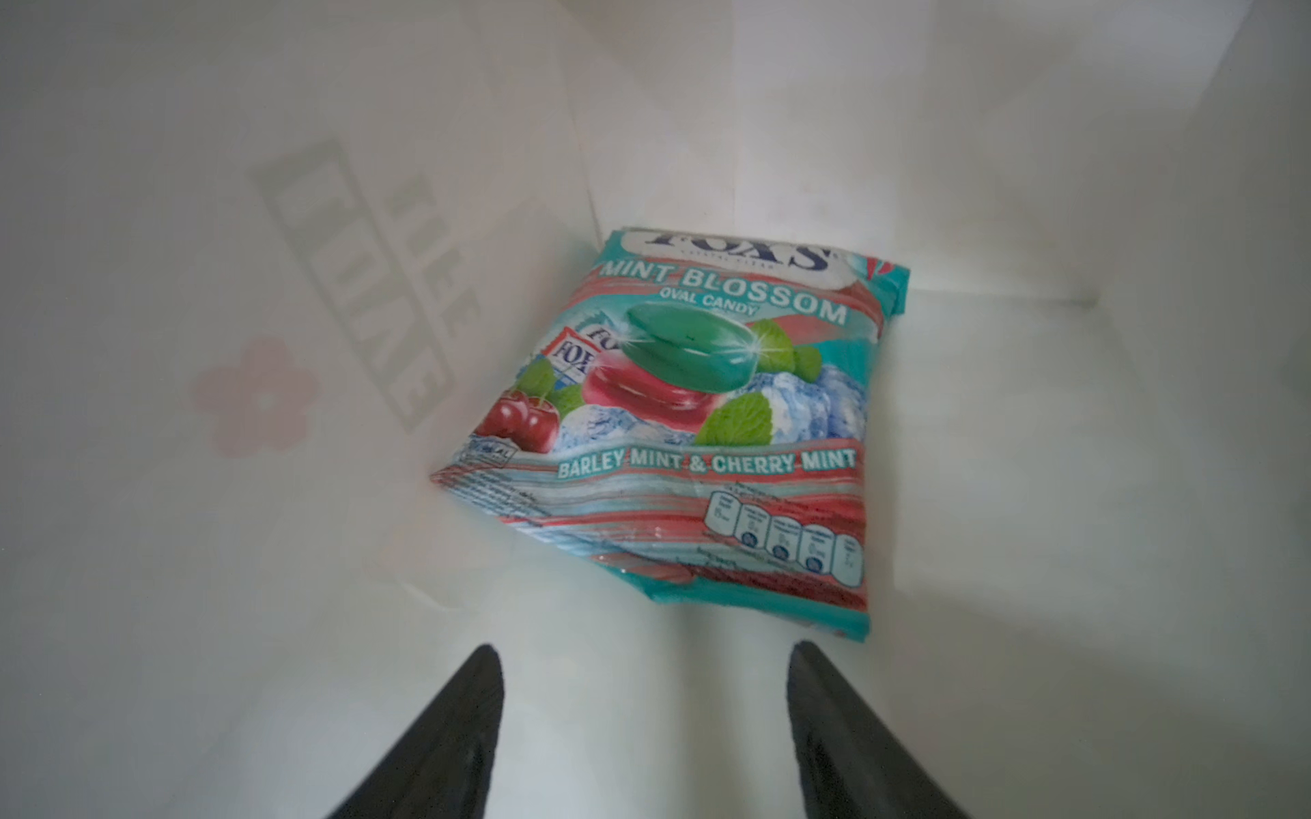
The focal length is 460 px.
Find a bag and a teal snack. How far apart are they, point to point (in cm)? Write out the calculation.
Bag: pixel (666, 448), depth ≈ 17.7 cm
Teal snack: pixel (694, 348), depth ≈ 19.3 cm
Difference in the image plane ≈ 4.0 cm
Depth difference = 19.3 − 17.7 = 1.6 cm
Total distance = √(difference in the image plane² + depth difference²) = √(4.0² + 1.6²) = 4.3 cm
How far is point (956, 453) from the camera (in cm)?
17.0
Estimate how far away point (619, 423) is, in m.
0.183
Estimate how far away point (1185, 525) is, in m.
0.145
